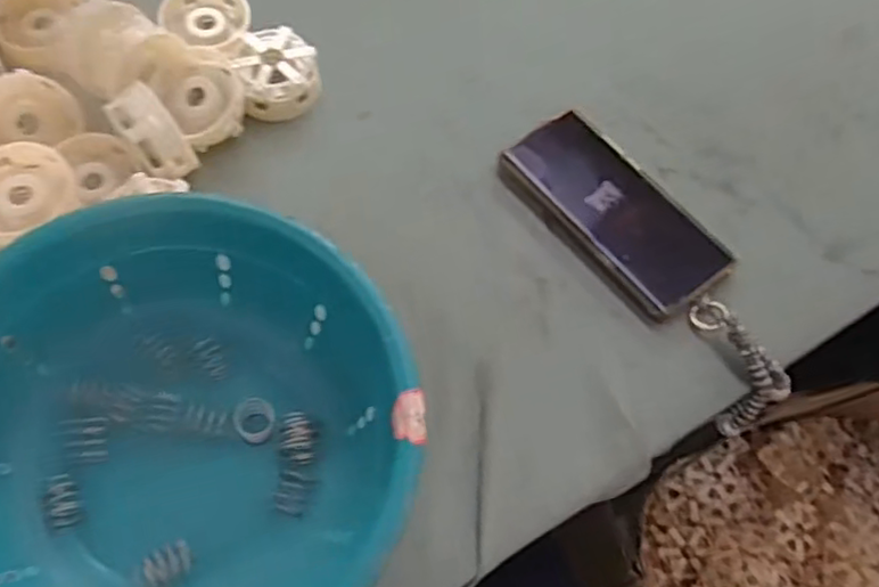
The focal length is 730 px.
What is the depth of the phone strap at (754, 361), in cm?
48.8
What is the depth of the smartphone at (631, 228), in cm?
53.3
